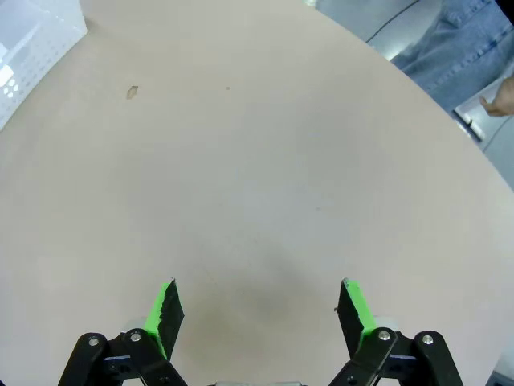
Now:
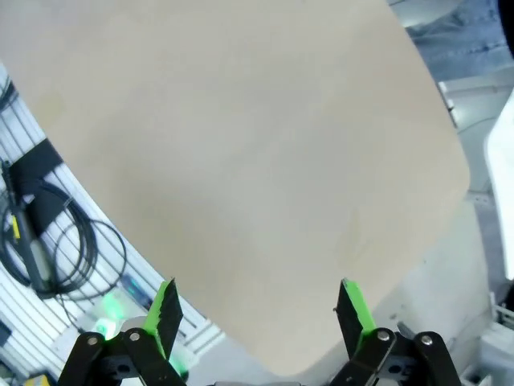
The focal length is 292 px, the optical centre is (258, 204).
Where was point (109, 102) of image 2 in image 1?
[18, 325]
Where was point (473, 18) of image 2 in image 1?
[464, 12]
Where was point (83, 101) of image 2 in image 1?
out of view
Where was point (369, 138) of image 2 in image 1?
[392, 269]
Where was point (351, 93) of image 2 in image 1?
[345, 212]
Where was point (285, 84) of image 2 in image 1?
[230, 245]
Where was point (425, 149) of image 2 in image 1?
[476, 235]
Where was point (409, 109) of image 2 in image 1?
[441, 189]
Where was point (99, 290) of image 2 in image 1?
out of view
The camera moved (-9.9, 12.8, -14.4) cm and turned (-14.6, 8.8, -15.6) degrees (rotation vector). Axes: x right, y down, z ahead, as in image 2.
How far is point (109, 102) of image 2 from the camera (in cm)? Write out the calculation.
Match in image 1: (18, 325)
Lens distortion: too large to triangulate
Depth by eye ≈ 32.1 cm
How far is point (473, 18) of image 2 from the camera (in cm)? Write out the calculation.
Match in image 1: (464, 12)
Lens distortion: too large to triangulate
Depth by eye ≈ 54.6 cm
